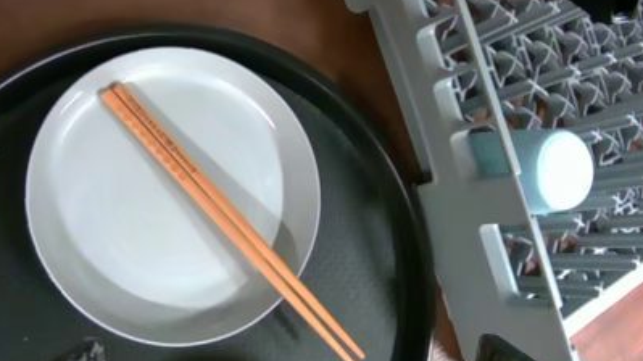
[request] So how far is pixel <2, 126> from pixel <630, 358>, in cm? A rough figure will do. Reply in plain English.
[reply] Around 61 centimetres.
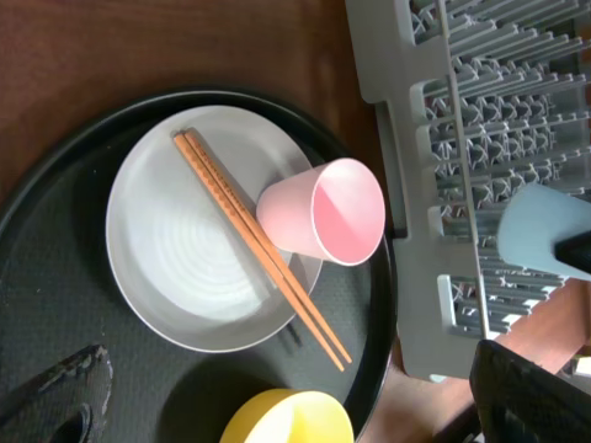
[request] So how far is pixel <429, 28> from pixel <334, 245>, in cm? A rough figure will do. Reply in plain English.
[reply] Around 23 centimetres.
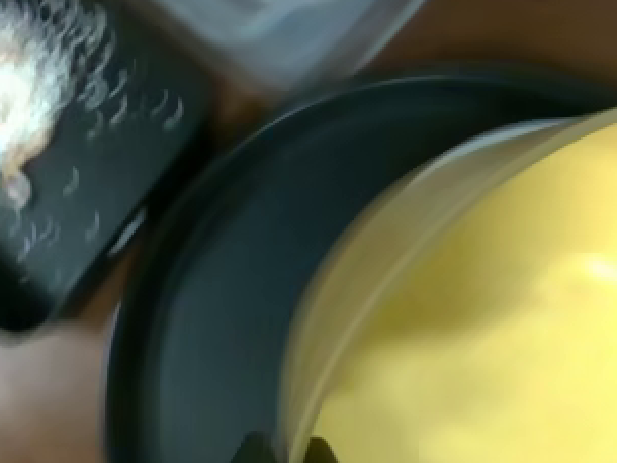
[request] So how far is pixel <41, 152> from pixel <433, 134>, in cm? A rough figure will do. Reply in plain English.
[reply] Around 25 centimetres.
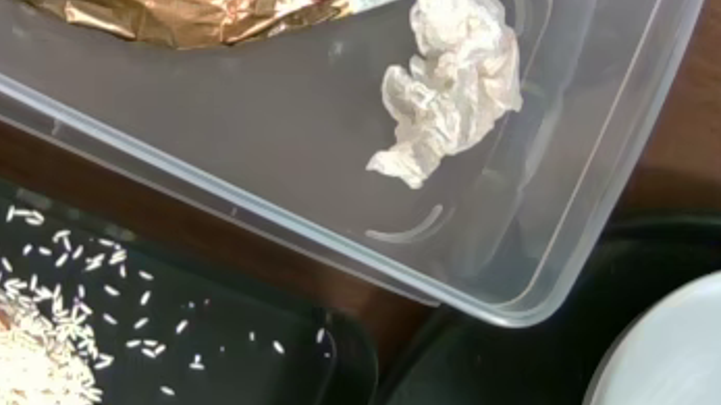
[request] So how far is pixel <674, 9> from pixel <512, 150>, in cm? A rough figure will do. Reply in plain English.
[reply] Around 10 centimetres.
